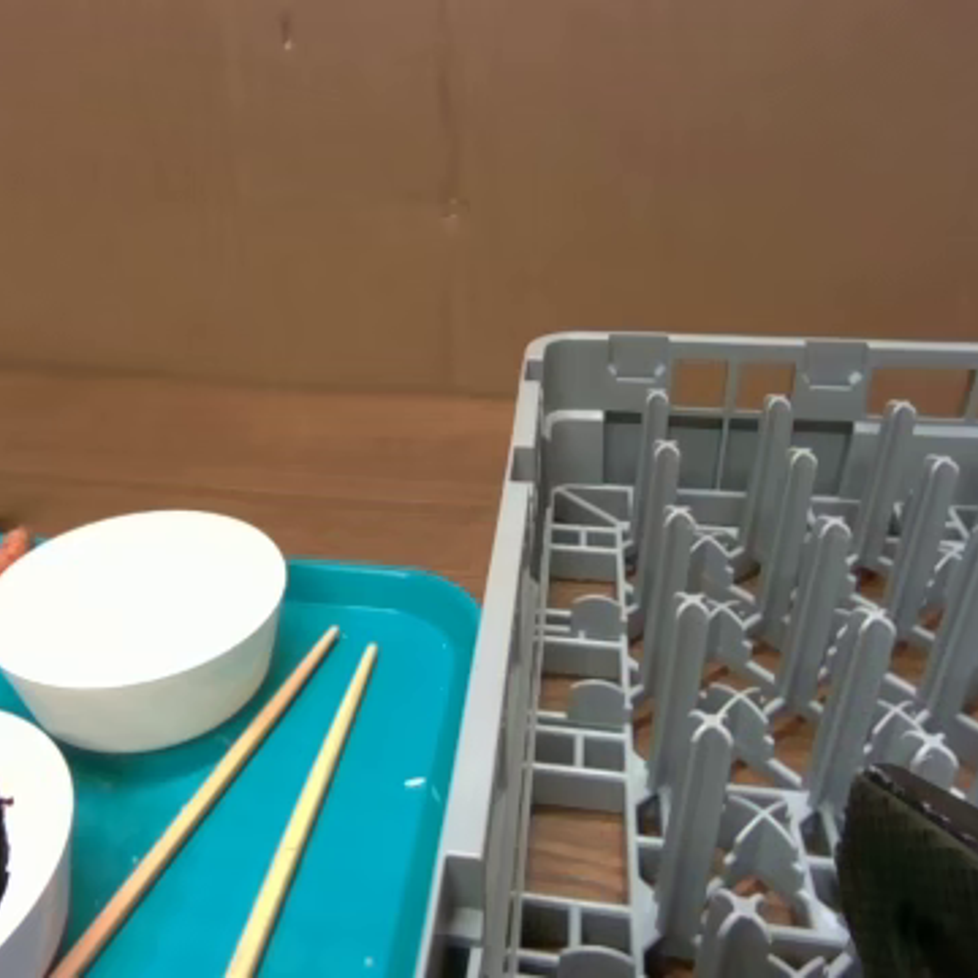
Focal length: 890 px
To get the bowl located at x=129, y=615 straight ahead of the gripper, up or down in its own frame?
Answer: Down.
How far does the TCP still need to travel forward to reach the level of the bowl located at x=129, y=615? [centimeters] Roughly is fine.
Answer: 25 cm.
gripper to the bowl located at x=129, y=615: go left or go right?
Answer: Left.
